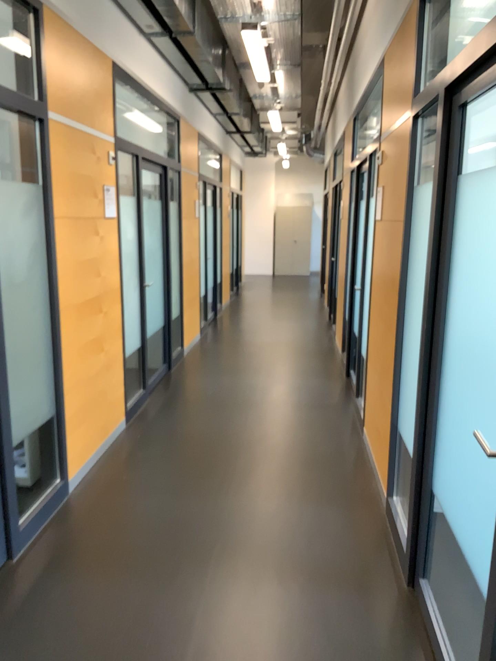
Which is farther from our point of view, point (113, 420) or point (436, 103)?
point (113, 420)

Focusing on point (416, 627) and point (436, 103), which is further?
point (436, 103)

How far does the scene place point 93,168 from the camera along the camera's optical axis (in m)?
3.44

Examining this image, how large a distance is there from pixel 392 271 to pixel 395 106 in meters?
1.03

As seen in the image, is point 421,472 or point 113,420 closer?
point 421,472

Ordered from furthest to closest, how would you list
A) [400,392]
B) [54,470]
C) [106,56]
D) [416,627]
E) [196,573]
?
[106,56]
[54,470]
[400,392]
[196,573]
[416,627]

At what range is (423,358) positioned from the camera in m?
2.31

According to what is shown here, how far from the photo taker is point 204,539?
2748 mm

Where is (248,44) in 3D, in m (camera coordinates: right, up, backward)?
(0.01, 2.24, -4.44)

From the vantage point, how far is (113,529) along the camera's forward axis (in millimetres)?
2840

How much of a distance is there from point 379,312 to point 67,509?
2222 mm

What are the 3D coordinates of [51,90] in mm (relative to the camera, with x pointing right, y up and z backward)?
(-1003, 1196, -2848)

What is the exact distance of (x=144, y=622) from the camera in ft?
7.18

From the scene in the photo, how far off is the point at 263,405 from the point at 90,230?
2.11 m

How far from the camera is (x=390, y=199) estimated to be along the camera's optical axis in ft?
11.2

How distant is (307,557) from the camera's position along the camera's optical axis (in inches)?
103

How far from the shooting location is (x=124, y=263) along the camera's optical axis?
14.2 feet

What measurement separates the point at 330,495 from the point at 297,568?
0.71m

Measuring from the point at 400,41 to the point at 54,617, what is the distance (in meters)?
3.49

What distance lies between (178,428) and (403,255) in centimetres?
215

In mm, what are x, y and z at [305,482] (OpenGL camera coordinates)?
(348, -961, -3338)

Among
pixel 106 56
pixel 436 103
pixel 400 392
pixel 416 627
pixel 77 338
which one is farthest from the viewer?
pixel 106 56

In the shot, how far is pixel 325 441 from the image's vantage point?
397 centimetres
